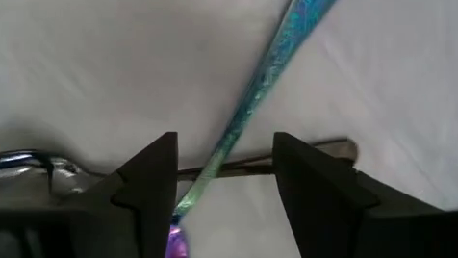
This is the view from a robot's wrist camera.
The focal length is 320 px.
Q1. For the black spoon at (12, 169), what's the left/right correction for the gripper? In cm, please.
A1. left 8

